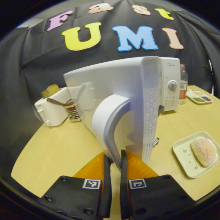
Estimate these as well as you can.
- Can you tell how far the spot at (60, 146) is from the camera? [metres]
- 0.329 metres
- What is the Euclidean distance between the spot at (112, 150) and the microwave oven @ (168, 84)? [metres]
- 0.337 metres
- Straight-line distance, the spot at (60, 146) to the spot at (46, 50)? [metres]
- 0.895 metres
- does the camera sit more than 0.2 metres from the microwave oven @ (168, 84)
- yes
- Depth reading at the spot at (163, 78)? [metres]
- 0.293 metres
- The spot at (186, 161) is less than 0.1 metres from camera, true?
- no
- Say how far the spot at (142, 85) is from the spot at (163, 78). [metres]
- 0.292 metres
